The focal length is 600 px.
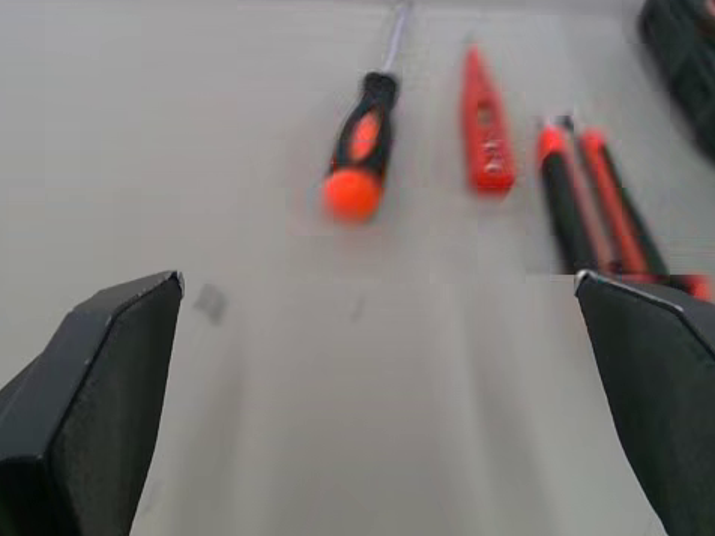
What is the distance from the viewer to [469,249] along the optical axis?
0.740 ft

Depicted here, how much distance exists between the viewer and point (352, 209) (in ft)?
0.75

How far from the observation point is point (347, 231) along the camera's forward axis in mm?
225

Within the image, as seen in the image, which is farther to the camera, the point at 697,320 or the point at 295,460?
the point at 295,460

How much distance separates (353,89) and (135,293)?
214mm

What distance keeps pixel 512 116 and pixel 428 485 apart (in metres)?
0.18

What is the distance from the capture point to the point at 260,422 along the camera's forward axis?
0.576ft

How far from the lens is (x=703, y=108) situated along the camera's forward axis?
27.9cm

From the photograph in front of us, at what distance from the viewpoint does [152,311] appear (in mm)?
88

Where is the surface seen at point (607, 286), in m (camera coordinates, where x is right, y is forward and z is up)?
(0.040, 0.097, -0.003)

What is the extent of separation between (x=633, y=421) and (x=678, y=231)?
7.08 inches

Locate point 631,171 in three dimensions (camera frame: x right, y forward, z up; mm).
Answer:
(118, 259, 42)

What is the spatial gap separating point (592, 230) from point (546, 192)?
0.03 meters

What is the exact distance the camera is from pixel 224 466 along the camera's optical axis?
6.54 inches

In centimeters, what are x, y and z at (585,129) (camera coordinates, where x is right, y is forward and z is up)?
(10.4, 27.4, 6.3)

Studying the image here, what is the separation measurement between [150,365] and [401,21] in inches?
11.06

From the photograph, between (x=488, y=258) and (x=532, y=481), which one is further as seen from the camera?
(x=488, y=258)

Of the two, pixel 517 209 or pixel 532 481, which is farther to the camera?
pixel 517 209

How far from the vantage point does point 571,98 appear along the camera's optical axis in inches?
11.31

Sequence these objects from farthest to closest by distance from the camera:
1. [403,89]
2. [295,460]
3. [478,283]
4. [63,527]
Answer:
1. [403,89]
2. [478,283]
3. [295,460]
4. [63,527]

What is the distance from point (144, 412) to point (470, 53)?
26.9cm

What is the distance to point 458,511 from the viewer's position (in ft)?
0.55

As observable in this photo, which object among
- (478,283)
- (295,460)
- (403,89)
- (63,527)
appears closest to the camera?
(63,527)
